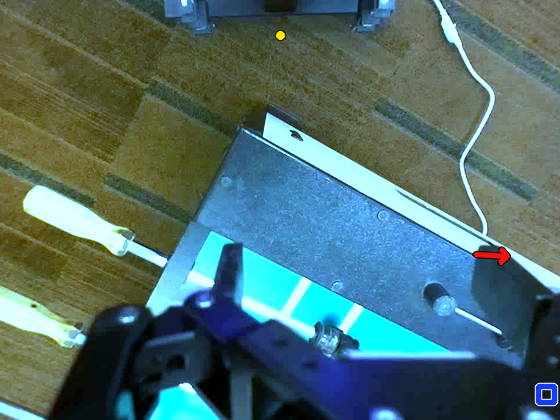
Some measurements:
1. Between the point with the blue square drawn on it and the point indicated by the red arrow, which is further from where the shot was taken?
the point indicated by the red arrow
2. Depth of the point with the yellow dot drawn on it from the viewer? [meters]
1.22 meters
